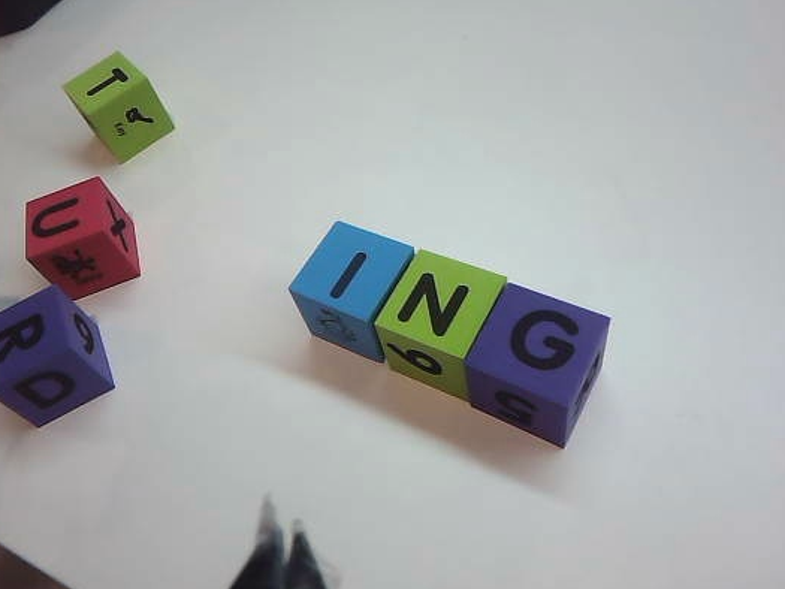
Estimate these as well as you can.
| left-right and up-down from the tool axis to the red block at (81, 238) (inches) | left 6.3, then down 4.5 |
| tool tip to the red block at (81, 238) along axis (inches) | 12.0 |
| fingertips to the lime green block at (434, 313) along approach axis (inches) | 8.5 |
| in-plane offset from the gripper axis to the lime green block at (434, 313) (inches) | right 1.8, then down 4.2 |
